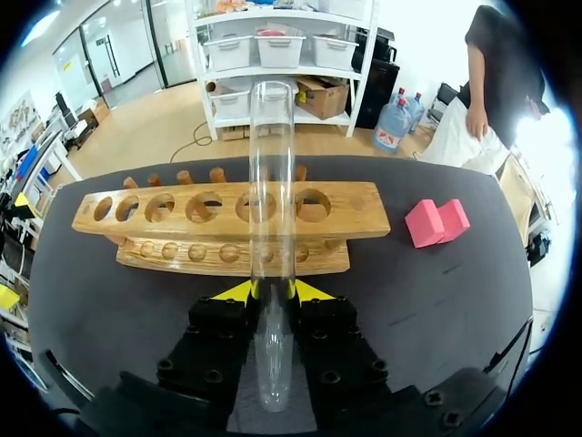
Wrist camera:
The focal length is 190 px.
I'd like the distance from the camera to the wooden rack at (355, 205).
~102 millimeters

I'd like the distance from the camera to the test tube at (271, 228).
~89 millimeters

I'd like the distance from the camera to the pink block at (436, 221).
~152 millimeters

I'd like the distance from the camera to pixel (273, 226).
~89 millimeters

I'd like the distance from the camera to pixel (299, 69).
~984 millimeters

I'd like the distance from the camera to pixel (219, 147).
~1425 millimeters

